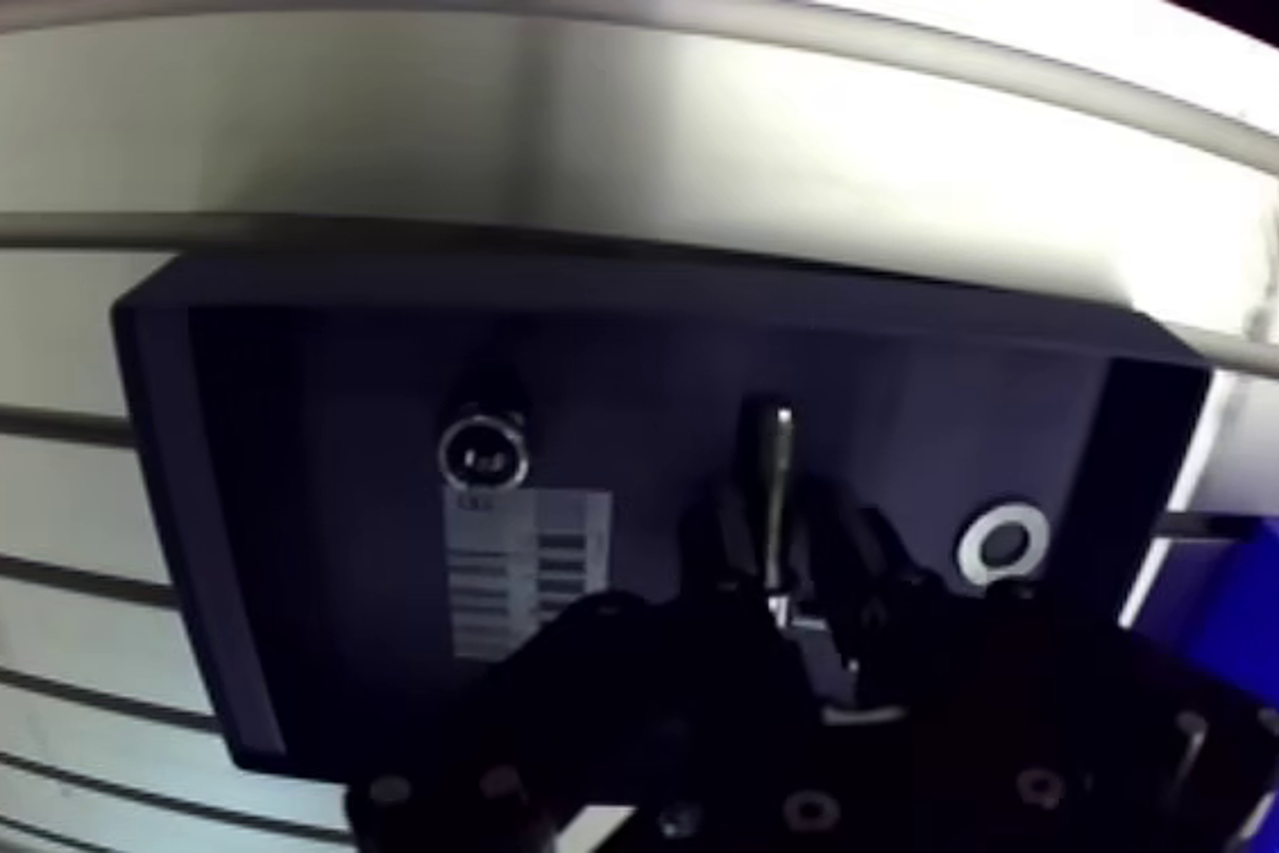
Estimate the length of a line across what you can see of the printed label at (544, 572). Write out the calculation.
Real size ≈ 3.6 cm
Endpoints: (447, 572), (608, 572)
Size in pixels = 608 - 447 = 161 px
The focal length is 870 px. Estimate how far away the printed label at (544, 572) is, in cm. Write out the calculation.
Depth = focal length · real size / size in pixels = 870 · 3.6 / 161 = 19.5 cm
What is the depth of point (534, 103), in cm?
15.0
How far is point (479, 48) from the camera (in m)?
0.145
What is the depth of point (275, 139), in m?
0.151
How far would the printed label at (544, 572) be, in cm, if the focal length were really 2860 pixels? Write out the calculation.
Depth = focal length · real size / size in pixels = 2860 · 3.6 / 161 = 64.0 cm
